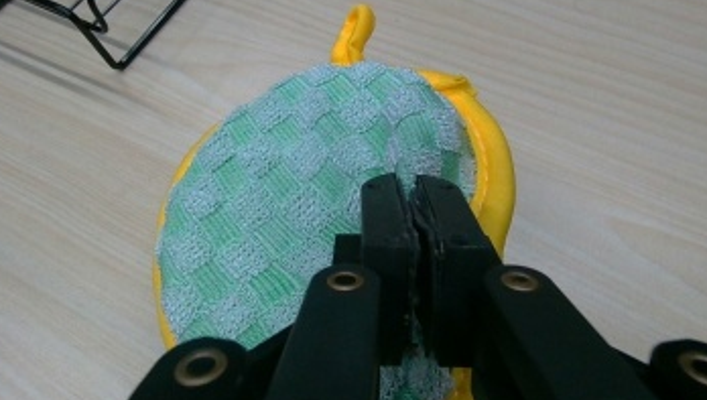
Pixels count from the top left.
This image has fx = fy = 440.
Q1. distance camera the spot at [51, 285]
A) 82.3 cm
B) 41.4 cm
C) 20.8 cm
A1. C)

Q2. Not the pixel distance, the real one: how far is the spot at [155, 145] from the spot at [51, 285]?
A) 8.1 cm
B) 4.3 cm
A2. A)

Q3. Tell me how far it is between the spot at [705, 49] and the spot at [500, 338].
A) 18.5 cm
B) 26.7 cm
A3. B)

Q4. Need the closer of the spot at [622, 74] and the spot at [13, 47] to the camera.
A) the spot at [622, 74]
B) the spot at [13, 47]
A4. A)

